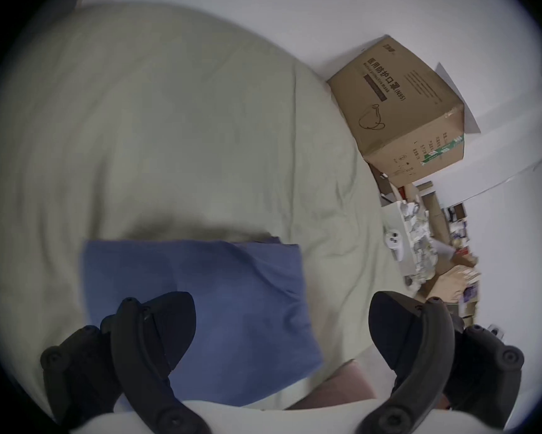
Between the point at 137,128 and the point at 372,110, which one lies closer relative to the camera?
the point at 137,128

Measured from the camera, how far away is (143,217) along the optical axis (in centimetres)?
15.4

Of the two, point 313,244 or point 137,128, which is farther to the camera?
point 313,244

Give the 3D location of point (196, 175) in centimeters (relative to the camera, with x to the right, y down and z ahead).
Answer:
(-9.2, -5.0, 20.2)

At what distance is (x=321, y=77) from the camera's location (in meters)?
0.781

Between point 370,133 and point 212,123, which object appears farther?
point 370,133

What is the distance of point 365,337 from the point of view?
0.972 feet

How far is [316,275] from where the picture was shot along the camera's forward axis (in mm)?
268

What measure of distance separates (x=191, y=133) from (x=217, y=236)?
0.146 m

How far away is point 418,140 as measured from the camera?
497 mm

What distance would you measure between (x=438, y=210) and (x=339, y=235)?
151.7 cm

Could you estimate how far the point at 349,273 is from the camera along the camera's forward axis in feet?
1.055

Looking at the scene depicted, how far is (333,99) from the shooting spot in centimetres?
70.1

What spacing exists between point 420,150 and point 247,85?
72.9cm

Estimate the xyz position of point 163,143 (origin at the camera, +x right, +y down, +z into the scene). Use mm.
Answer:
(-136, -91, 185)

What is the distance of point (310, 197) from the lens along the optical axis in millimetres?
320

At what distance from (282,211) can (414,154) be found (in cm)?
74.2

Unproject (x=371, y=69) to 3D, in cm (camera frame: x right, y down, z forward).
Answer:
(48.0, -72.4, 57.1)

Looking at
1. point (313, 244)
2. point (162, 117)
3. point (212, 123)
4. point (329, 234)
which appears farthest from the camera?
point (329, 234)

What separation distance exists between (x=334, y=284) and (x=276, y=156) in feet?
0.814

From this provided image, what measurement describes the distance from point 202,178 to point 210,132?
0.263 feet

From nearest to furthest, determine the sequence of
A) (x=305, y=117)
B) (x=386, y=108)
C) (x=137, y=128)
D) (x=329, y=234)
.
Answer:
1. (x=137, y=128)
2. (x=329, y=234)
3. (x=305, y=117)
4. (x=386, y=108)

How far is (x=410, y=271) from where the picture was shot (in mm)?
500
